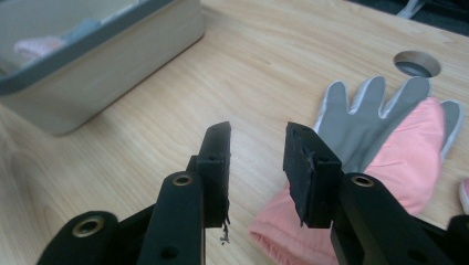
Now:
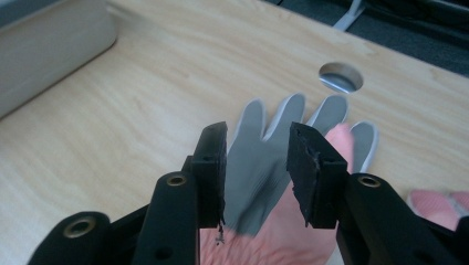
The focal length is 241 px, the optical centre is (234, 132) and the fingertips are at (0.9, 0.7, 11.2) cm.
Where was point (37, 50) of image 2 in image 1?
[154, 39]
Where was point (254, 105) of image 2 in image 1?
[337, 86]
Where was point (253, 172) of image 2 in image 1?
[346, 137]
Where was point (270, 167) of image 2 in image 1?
[361, 134]
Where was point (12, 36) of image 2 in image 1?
[143, 28]
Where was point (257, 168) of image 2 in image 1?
[349, 134]
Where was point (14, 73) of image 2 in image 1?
[138, 58]
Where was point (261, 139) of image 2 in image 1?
[348, 113]
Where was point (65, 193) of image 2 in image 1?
[180, 152]
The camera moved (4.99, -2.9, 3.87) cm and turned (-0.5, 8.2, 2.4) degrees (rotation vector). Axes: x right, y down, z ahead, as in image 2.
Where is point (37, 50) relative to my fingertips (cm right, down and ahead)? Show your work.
In image 1: (154, 39)
Lens distortion: small
With the camera's turn undone = (154, 39) rotated by (0.5, -8.2, -2.4) degrees = (109, 35)
Disparity in x = 109 - 37 = 72 px
Pixels from centre = 109 - 234 = -125 px
Depth = (focal length * move right - pixels from centre * move ahead) / disparity = (241 * 4.99 - (-125) * 3.87) / 72 = (1202.59 - (-483.75)) / 72 = 1686.34 / 72 = 23.4 cm
Right of the camera: about -19.3 cm
Down from the camera: about -8.0 cm
Offset = (right, down, depth) - fingertips = (-19.3, -8.0, 23.4) - (0.9, 0.7, 11.2) = (-20.2, -8.7, 12.2) cm
Would closing now pinch that exact spot? no
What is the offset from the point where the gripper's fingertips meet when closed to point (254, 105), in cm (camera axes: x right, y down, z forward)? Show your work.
In image 1: (337, 86)
Lens distortion: small
With the camera's turn undone = (337, 86) rotated by (0.5, -8.2, -2.4) degrees = (297, 83)
Disparity in x = 297 - 254 = 43 px
Pixels from centre = 297 - 234 = 63 px
Depth = (focal length * move right - pixels from centre * move ahead) / disparity = (241 * 4.99 - 63 * 3.87) / 43 = (1202.59 - 243.81) / 43 = 958.78 / 43 = 22.3 cm
Right of the camera = (x - centre x) * depth / focal length = (254 - 234) * 22.3 / 241 = 1.9 cm
Down from the camera = (y - centre y) * depth / focal length = (105 - 132) * 22.3 / 241 = -2.5 cm
Offset = (right, down, depth) - fingertips = (1.9, -2.5, 22.3) - (0.9, 0.7, 11.2) = (1.0, -3.2, 11.1) cm
Would closing now pinch that exact spot? no
